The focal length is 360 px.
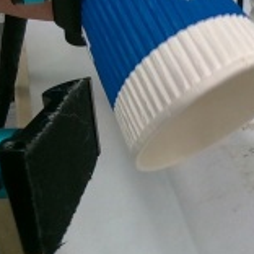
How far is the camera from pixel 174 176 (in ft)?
0.868

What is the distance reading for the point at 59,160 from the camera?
0.088m

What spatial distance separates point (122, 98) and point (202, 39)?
0.113ft

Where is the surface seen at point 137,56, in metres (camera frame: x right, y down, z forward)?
(0.004, -0.024, 0.120)

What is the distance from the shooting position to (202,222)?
23.1 cm

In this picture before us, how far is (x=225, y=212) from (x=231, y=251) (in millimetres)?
29

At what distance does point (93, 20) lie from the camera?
13.9 cm

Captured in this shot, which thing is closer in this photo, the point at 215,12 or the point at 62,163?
the point at 62,163

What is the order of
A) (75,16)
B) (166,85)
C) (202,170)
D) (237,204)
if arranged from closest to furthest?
(166,85) → (75,16) → (237,204) → (202,170)

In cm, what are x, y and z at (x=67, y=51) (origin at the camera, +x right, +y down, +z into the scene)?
(-7.0, -9.3, 45.2)

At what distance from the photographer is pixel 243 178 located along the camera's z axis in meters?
0.251

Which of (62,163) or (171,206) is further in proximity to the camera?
(171,206)

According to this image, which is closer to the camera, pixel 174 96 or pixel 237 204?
pixel 174 96

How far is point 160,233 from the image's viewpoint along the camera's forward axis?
230 mm

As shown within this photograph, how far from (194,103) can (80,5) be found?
6.9 cm

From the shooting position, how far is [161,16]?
117 mm

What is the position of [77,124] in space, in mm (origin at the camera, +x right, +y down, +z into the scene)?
(-13, -1, 99)

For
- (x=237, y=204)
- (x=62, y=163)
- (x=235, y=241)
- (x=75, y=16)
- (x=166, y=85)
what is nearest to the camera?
(x=62, y=163)

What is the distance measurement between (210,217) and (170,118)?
0.143 meters

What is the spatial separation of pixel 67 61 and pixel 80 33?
11.01 inches

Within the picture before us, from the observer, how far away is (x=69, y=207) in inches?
3.72

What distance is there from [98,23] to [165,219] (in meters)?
0.148

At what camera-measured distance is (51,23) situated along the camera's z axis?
525 mm
